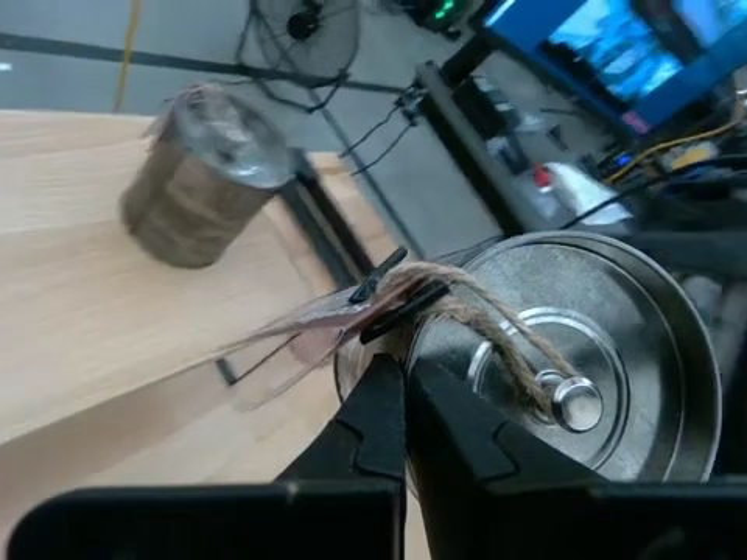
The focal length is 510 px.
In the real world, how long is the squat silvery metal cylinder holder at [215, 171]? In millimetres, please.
about 114 millimetres
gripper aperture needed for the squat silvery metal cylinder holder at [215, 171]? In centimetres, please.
about 7.1 centimetres
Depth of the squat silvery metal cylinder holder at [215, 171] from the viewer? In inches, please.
about 10.9 inches
